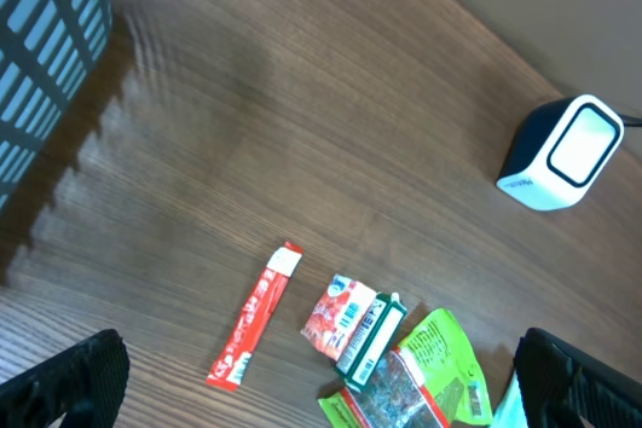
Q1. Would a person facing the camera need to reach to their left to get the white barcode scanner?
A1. yes

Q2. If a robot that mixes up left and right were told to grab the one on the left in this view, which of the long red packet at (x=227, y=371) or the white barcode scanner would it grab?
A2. the white barcode scanner

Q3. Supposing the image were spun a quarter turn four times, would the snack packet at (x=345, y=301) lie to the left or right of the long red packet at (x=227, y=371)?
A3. right

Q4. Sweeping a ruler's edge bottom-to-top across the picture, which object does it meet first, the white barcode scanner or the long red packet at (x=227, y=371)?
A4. the long red packet

